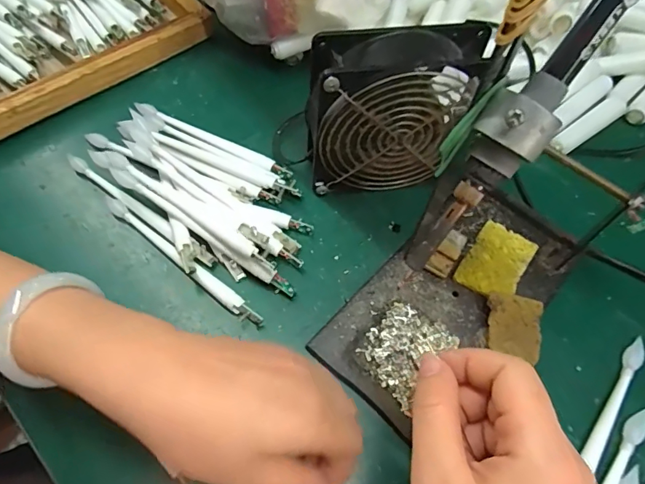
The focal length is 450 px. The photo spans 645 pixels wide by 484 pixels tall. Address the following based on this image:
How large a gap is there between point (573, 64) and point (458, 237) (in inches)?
6.11

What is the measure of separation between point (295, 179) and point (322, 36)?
117 mm

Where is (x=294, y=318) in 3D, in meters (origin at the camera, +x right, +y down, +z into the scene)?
(-0.020, 0.053, 0.312)

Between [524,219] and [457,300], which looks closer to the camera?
[457,300]

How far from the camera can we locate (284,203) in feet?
1.17

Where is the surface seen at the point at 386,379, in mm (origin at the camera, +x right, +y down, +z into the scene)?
(40, 86, 287)

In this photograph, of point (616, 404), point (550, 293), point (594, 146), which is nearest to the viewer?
point (616, 404)

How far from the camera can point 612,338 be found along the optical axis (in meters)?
0.31

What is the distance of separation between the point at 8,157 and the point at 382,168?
1.005 ft

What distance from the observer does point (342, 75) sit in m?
0.26

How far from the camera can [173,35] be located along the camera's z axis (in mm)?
417

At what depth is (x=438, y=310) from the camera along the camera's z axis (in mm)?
311

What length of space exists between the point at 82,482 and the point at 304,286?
0.18m

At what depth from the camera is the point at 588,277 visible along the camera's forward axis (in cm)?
33.6

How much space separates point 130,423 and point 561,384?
0.26m

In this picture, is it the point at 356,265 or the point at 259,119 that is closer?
the point at 356,265

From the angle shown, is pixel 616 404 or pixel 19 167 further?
pixel 19 167

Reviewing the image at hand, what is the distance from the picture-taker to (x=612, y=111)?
1.323 ft

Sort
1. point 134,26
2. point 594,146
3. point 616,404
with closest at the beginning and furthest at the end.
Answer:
point 616,404
point 594,146
point 134,26

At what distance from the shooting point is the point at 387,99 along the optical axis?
28.2cm

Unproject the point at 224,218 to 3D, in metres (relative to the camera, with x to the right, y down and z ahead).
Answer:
(-0.070, -0.017, 0.315)

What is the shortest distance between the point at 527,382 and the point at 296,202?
0.22 meters

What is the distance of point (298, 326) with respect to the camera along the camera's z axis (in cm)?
30.9
